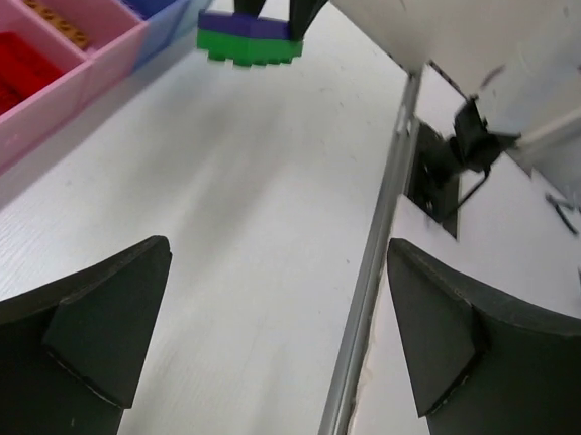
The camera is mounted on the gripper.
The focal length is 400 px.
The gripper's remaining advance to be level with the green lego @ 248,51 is 10 cm.
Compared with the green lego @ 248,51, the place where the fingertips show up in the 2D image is lower.
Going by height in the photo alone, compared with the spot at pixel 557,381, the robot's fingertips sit higher.
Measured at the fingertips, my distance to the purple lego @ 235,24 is 11 cm.
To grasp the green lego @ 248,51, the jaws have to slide left.
